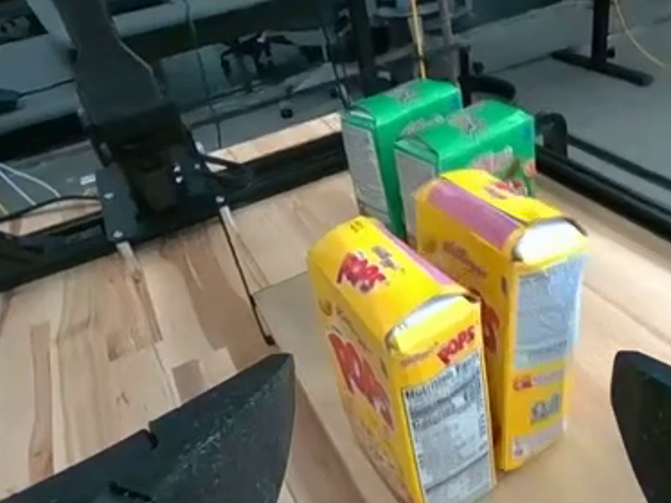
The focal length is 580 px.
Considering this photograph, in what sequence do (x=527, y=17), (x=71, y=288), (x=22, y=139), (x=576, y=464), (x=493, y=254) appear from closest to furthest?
(x=493, y=254) → (x=576, y=464) → (x=71, y=288) → (x=22, y=139) → (x=527, y=17)

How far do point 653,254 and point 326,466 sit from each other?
31.5cm

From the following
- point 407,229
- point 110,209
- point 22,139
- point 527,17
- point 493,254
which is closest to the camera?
point 493,254

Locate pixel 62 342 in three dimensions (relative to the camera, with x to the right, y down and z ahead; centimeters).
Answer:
(-23.1, 7.9, 53.1)

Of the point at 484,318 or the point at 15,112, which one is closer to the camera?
the point at 484,318

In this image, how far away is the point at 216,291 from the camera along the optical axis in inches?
21.55

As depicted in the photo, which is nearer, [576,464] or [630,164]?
[576,464]

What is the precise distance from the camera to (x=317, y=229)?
60.6 centimetres

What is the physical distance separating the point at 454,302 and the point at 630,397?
111mm

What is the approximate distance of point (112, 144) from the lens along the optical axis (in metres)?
0.59

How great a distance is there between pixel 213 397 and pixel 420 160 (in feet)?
0.82

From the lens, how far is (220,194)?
65.9cm

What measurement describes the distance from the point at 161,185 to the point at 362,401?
1.445ft

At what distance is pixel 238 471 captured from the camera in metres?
0.08

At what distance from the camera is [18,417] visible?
1.510 ft

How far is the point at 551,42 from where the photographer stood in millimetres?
4055

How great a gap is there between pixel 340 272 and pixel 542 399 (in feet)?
0.36

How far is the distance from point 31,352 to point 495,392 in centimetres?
42.6

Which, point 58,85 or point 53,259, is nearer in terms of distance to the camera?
point 53,259

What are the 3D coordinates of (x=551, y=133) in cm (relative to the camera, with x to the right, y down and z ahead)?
(25.0, -13.6, 65.8)

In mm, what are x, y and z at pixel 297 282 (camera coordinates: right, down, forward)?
(-27, 24, 453)

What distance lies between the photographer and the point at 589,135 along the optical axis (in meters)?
2.76

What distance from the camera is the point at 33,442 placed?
435mm
